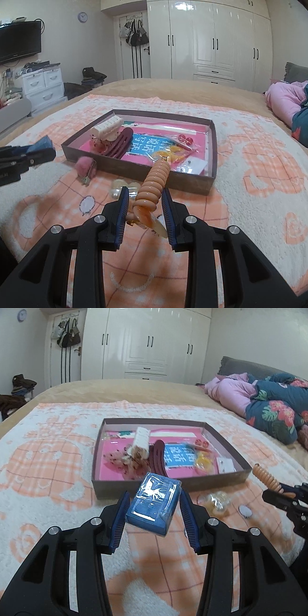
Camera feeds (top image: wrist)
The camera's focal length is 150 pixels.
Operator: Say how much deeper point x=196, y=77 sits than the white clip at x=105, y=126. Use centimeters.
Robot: 200.9 centimeters
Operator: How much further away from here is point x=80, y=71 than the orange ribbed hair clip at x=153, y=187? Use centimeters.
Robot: 184.9 centimeters
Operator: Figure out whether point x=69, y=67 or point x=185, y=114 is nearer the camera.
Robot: point x=185, y=114
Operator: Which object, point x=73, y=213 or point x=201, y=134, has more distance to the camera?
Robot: point x=201, y=134
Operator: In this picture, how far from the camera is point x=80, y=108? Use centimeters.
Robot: 58.7 centimeters
